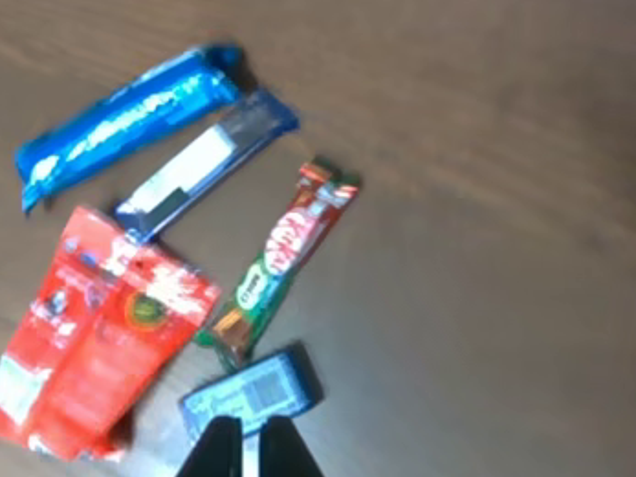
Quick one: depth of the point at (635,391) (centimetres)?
35.2 cm
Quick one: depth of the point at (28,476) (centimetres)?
40.4 cm
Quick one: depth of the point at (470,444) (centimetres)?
36.1 cm
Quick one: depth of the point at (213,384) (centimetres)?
36.8 cm
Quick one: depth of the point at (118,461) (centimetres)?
39.4 cm
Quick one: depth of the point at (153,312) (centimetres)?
38.5 cm
